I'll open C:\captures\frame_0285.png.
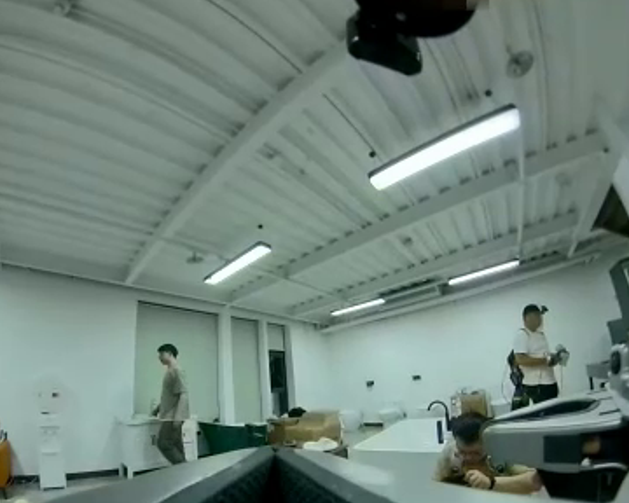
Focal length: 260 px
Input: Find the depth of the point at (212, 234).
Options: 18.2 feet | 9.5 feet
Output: 9.5 feet
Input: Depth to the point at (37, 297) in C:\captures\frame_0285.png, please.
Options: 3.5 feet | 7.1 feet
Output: 7.1 feet
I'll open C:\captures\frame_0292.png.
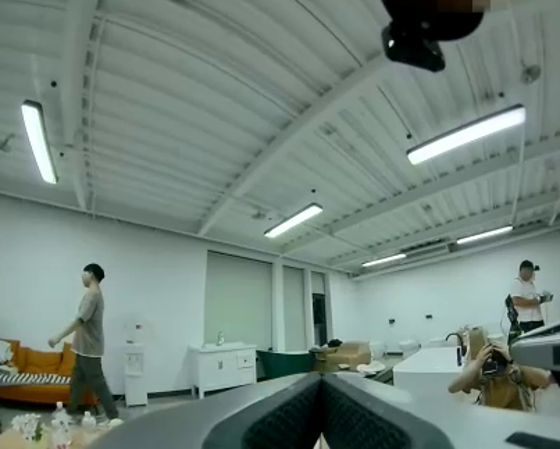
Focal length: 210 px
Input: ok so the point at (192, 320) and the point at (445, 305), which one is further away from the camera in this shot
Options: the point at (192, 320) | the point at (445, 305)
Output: the point at (445, 305)
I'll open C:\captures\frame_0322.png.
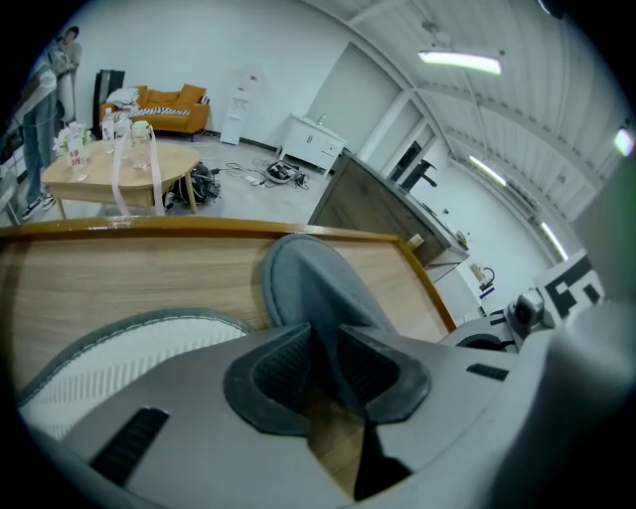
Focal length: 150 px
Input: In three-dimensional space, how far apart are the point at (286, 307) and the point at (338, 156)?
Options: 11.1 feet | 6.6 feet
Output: 11.1 feet
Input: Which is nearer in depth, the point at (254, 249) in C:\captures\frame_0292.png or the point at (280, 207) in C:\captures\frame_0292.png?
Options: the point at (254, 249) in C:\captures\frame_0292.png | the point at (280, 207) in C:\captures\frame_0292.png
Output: the point at (280, 207) in C:\captures\frame_0292.png
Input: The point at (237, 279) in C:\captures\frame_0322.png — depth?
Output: 0.4 feet
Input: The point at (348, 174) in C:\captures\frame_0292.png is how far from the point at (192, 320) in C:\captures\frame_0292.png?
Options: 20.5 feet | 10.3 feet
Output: 10.3 feet
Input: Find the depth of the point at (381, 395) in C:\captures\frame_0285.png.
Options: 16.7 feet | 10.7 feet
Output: 16.7 feet
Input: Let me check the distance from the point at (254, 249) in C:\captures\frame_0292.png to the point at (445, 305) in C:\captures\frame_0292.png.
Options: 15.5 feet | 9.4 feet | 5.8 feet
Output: 15.5 feet
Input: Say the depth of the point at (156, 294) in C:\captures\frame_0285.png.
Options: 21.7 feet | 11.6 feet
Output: 11.6 feet
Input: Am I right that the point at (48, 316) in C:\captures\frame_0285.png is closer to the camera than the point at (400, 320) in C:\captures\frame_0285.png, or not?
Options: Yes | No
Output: Yes
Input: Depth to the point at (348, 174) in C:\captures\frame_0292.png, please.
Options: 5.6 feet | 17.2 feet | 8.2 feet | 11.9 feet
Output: 8.2 feet
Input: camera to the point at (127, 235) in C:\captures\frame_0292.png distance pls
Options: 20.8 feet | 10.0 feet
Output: 10.0 feet
